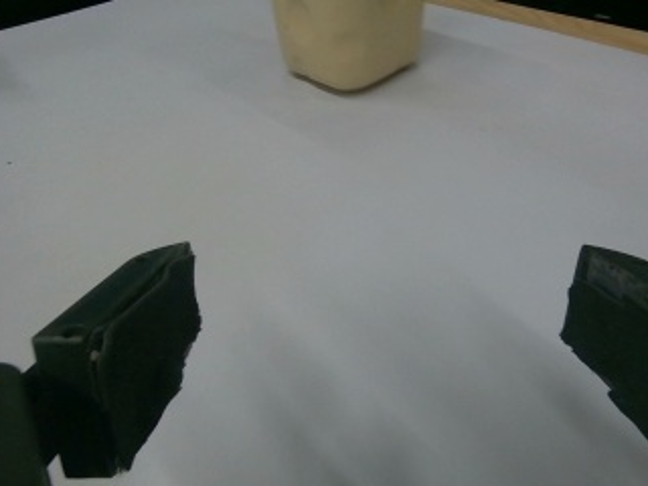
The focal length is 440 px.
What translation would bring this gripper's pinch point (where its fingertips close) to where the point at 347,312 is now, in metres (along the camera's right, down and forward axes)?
(-0.002, 0.021, 0.064)

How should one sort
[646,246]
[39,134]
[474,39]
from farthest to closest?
[474,39] → [39,134] → [646,246]

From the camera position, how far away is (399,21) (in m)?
0.286

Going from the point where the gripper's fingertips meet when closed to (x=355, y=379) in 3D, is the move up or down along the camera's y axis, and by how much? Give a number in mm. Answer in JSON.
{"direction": "down", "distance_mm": 42}

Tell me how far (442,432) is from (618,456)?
0.168 feet

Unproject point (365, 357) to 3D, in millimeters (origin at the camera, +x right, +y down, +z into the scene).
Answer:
(15, 42, 161)

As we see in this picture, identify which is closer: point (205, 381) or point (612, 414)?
point (612, 414)

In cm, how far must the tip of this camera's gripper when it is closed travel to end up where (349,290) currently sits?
7.2

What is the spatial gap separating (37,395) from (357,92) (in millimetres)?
282

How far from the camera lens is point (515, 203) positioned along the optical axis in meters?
0.210

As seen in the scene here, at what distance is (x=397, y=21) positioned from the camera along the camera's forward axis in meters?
0.284

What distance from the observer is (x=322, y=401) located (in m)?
0.150

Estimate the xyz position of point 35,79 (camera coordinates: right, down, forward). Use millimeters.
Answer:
(-244, -138, 376)

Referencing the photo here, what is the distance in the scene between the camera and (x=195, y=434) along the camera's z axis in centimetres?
14.7

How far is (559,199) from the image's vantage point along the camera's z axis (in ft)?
0.684

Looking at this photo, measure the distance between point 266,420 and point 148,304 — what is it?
0.090 metres

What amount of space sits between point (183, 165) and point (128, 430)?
21.5cm

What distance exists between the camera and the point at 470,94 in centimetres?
28.9

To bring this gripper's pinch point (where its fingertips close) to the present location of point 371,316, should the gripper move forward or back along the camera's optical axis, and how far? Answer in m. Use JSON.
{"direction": "forward", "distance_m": 0.061}

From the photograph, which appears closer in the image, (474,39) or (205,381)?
(205,381)

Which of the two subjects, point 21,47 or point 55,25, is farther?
point 55,25

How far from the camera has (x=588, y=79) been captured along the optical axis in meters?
0.288

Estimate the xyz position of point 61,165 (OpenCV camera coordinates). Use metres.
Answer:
(-0.162, -0.048, 0.275)

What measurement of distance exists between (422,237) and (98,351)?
0.520 feet

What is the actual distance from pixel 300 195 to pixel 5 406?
184 mm

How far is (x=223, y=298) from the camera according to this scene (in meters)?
0.187

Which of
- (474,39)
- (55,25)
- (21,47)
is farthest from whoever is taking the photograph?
(55,25)
